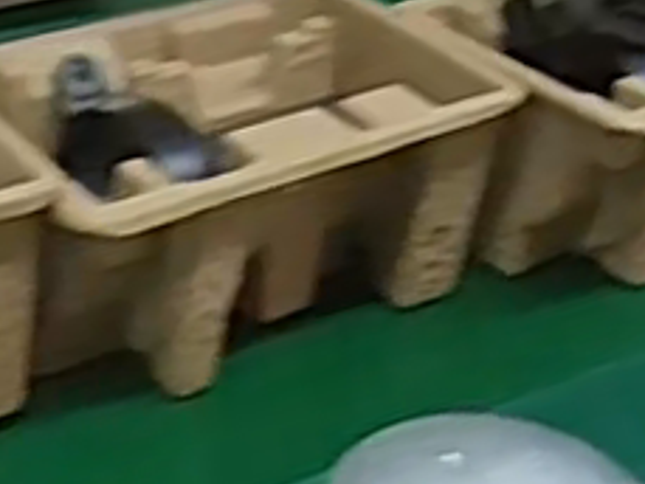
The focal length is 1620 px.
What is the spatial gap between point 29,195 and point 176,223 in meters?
0.061

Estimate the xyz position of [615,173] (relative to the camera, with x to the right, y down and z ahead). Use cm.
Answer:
(12.9, -3.1, 72.8)

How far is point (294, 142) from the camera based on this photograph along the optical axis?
25.04 inches

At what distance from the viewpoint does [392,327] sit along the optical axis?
0.742m

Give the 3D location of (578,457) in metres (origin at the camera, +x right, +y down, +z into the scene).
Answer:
(0.073, 0.061, 0.478)

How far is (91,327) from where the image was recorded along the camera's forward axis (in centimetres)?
63.2

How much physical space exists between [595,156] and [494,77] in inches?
2.33

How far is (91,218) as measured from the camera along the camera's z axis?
57.8 centimetres

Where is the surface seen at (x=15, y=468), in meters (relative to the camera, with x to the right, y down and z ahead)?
(-0.120, 0.088, 0.633)

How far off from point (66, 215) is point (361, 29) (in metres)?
0.208

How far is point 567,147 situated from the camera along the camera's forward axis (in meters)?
0.721

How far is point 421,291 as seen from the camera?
2.405ft

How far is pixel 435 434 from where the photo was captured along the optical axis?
484 mm

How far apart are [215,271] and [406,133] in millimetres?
97

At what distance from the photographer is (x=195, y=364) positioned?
65.2 cm

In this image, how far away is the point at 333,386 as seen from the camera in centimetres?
72.3
